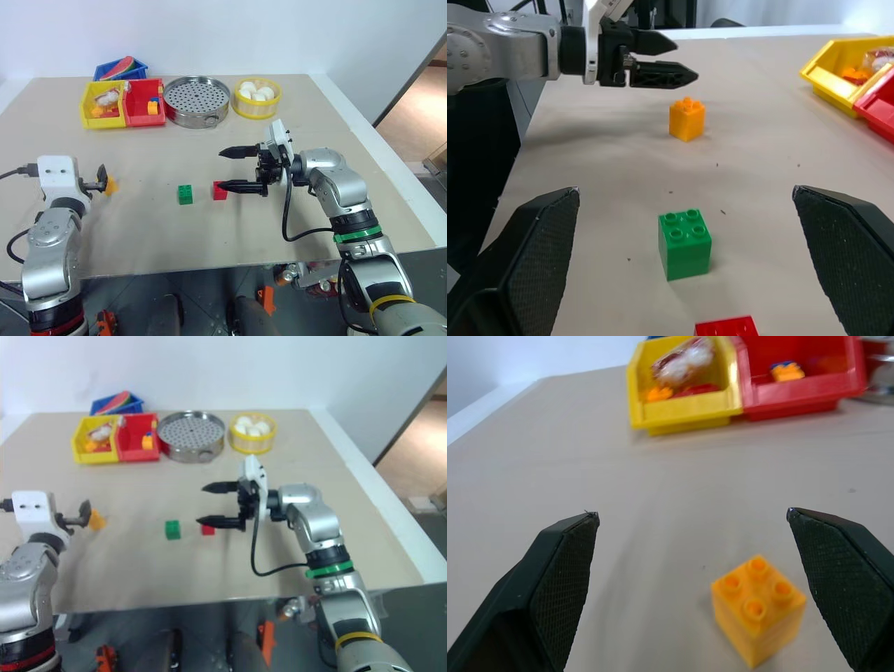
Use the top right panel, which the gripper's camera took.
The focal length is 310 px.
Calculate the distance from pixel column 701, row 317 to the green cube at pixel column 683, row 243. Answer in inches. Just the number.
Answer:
1.9
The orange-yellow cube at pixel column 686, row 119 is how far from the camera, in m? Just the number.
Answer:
0.349
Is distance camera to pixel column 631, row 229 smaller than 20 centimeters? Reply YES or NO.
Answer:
NO
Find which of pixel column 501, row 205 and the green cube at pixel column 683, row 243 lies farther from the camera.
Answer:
pixel column 501, row 205
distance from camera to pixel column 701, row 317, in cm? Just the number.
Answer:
19.9
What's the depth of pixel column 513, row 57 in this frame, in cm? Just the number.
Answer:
26.5
